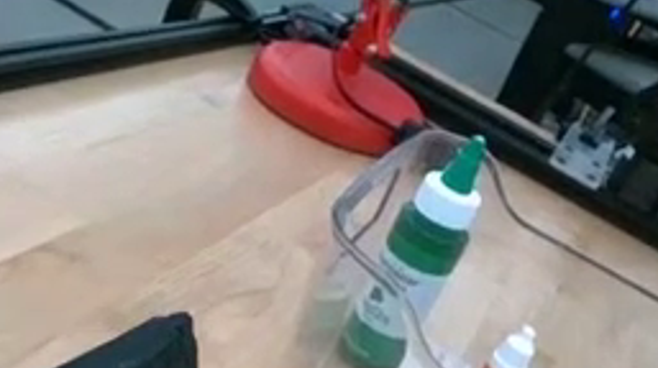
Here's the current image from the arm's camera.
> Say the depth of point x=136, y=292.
14.7 inches
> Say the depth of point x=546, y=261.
22.9 inches
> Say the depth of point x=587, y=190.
28.0 inches
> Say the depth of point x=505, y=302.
19.8 inches
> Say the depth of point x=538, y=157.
28.8 inches
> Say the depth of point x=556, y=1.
41.6 inches
